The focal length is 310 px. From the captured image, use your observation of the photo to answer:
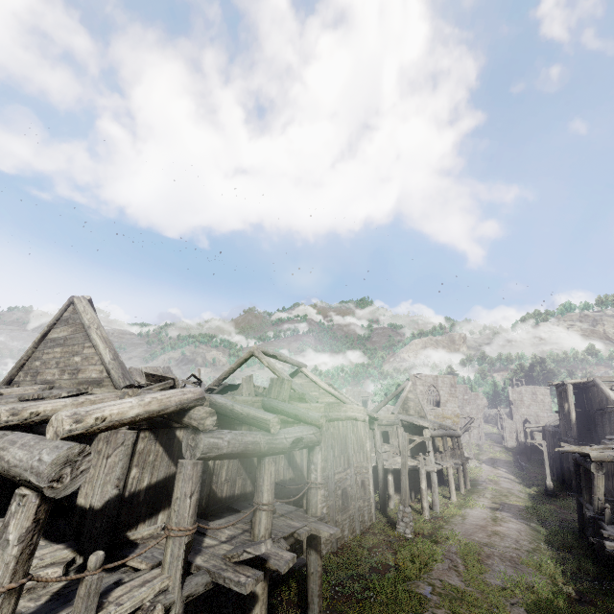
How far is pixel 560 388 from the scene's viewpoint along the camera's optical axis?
3309 centimetres

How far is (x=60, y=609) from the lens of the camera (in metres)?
4.38

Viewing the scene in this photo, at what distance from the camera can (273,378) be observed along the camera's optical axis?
1268 centimetres

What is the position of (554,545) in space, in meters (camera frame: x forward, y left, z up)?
(16.00, -12.88, -12.43)

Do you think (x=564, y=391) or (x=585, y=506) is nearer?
(x=585, y=506)

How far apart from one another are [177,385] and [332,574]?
28.4 ft

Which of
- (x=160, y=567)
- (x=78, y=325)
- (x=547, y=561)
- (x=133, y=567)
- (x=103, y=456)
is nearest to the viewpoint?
(x=160, y=567)

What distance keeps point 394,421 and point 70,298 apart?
22.0 meters

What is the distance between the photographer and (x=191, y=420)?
5.95 metres

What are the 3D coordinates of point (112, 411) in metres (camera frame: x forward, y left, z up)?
(4.80, 3.04, -1.63)

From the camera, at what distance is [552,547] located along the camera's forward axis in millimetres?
16047

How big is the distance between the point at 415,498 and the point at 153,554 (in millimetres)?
22800

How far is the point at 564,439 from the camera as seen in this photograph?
32.4 metres

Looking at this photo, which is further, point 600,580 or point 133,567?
point 600,580

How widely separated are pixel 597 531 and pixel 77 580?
68.7ft

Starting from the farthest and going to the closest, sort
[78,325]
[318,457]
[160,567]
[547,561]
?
1. [547,561]
2. [78,325]
3. [318,457]
4. [160,567]

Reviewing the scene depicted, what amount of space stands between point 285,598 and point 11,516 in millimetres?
8777

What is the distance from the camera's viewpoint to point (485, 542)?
1512cm

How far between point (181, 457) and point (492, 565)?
13.7m

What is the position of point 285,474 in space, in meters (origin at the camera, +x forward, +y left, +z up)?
(11.13, 0.78, -6.07)

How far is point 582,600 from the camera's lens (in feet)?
36.1

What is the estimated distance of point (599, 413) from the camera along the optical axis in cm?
2919

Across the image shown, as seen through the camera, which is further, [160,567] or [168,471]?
[168,471]
